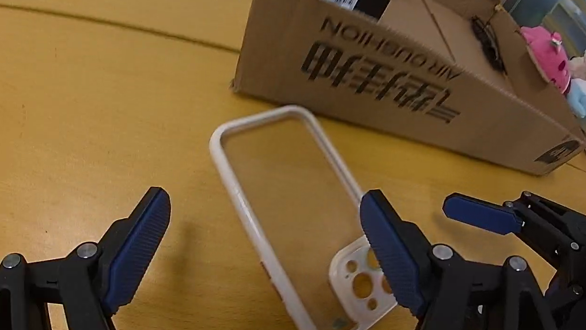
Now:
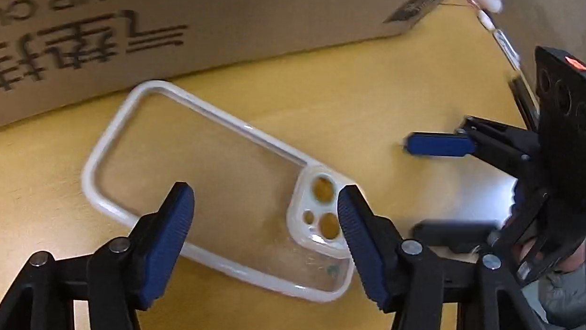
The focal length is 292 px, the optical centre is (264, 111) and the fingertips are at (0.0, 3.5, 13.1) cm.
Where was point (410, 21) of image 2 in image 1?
[550, 166]
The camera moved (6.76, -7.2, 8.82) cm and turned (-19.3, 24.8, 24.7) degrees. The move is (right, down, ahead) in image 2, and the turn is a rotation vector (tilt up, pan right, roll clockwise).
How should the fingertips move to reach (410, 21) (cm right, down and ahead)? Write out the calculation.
Match in image 1: (550, 166)
Lens distortion: too large to triangulate
Depth by eye ~ 25.8 cm
Right of the camera ~ 14.7 cm
Down from the camera ~ -9.0 cm
Offset = (right, down, depth) - fingertips = (14.7, -9.0, 25.8) - (0.0, 3.5, 13.1) = (14.7, -12.5, 12.7) cm
Would closing now pinch that exact spot? no
